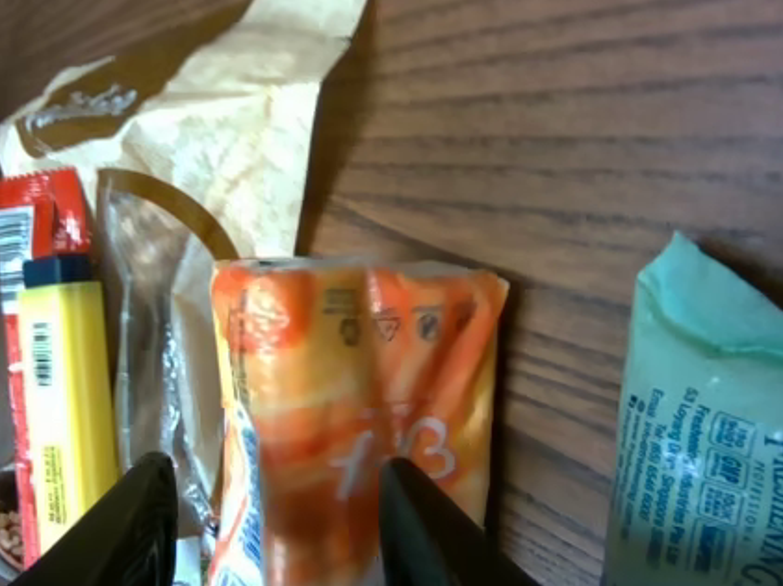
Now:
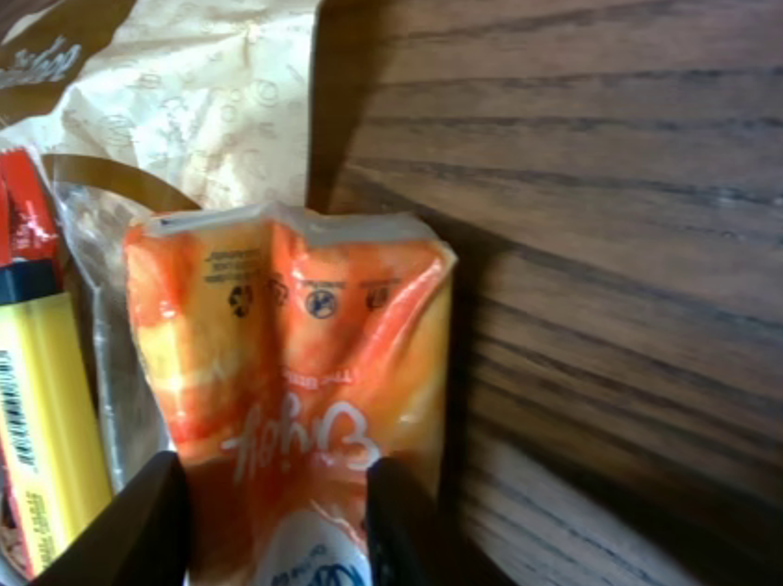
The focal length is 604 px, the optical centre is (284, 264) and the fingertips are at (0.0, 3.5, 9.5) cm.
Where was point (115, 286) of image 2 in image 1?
[143, 279]
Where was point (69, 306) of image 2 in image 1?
[100, 293]
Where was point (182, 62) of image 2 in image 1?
[220, 109]
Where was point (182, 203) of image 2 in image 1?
[204, 217]
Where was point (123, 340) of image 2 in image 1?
[143, 323]
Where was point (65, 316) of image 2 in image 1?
[97, 300]
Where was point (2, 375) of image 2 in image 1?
[38, 344]
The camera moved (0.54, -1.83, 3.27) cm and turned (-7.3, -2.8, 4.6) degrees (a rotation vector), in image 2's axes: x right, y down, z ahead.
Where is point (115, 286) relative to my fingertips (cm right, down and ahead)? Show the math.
Same point in image 1: (143, 279)
Lens distortion: small
With the camera's turn undone = (143, 279) rotated by (7.3, 2.8, -4.6) degrees = (172, 212)
Disparity in y = 212 - 286 = -74 px
Pixels from centre = 212 - 264 = -52 px
Depth = (focal length * move down - pixels from centre * move ahead) / disparity = (604 * (-1.83) - (-52) * 3.27) / (-74) = (-1105.32 - (-170.04)) / (-74) = -935.28 / (-74) = 12.6 cm
Right of the camera = (x - centre x) * depth / focal length = (115 - 284) * 12.6 / 604 = -3.5 cm
Down from the camera = (y - centre y) * depth / focal length = (286 - 264) * 12.6 / 604 = 0.5 cm
From the fingertips = (right, down, depth) - fingertips = (-3.5, 0.5, 12.6) - (0.0, 3.5, 9.5) = (-3.5, -3.0, 3.1) cm
Between the fingers? no
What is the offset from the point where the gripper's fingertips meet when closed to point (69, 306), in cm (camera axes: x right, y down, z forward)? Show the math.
Same point in image 1: (100, 293)
Lens distortion: small
With the camera's turn undone = (100, 293) rotated by (7.3, 2.8, -4.6) degrees = (132, 229)
Disparity in y = 229 - 306 = -77 px
Pixels from centre = 229 - 264 = -35 px
Depth = (focal length * move down - pixels from centre * move ahead) / disparity = (604 * (-1.83) - (-35) * 3.27) / (-77) = (-1105.32 - (-114.45)) / (-77) = -990.87 / (-77) = 12.9 cm
Right of the camera = (x - centre x) * depth / focal length = (69 - 284) * 12.9 / 604 = -4.6 cm
Down from the camera = (y - centre y) * depth / focal length = (306 - 264) * 12.9 / 604 = 0.9 cm
From the fingertips = (right, down, depth) - fingertips = (-4.6, 0.9, 12.9) - (0.0, 3.5, 9.5) = (-4.6, -2.6, 3.4) cm
Between the fingers? no
